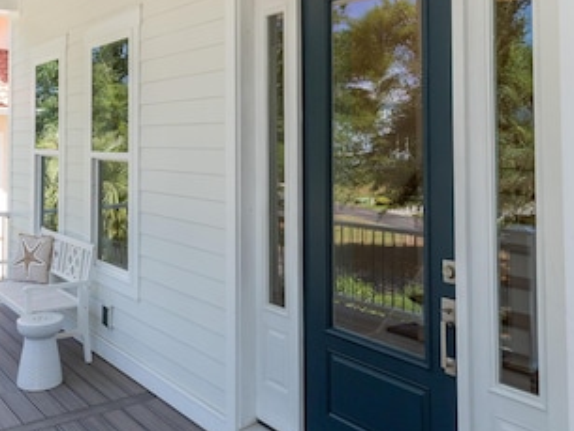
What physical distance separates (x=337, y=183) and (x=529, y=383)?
3.45 ft

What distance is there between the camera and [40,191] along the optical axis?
5.31 m

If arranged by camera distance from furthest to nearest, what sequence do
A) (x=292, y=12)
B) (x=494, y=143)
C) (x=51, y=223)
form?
1. (x=51, y=223)
2. (x=292, y=12)
3. (x=494, y=143)

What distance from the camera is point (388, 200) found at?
95.8 inches

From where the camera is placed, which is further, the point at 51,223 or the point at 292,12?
the point at 51,223

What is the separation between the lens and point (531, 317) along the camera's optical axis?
2.04 m

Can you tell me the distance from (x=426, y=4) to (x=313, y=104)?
666 mm

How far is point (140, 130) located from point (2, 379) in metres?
1.85

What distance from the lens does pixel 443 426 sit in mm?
2251

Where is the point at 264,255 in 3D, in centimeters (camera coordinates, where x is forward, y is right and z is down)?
(300, -12, 19)

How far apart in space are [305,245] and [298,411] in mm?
763

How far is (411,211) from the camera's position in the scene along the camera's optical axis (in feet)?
7.72

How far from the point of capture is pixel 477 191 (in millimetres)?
2110

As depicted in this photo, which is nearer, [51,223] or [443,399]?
[443,399]

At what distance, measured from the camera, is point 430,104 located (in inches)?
88.0

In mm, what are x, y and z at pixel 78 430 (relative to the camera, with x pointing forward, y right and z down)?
(3111, -1121, 1148)

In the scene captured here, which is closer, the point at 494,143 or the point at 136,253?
the point at 494,143

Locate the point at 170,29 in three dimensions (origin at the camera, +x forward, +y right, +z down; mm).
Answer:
(3413, -689, -1097)

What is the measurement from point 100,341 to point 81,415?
3.24 ft

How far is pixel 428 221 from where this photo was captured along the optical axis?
89.2 inches

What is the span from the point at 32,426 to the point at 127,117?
2.00 metres

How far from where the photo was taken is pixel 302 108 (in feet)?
9.02

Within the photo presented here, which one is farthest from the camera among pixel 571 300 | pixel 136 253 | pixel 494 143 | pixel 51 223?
pixel 51 223
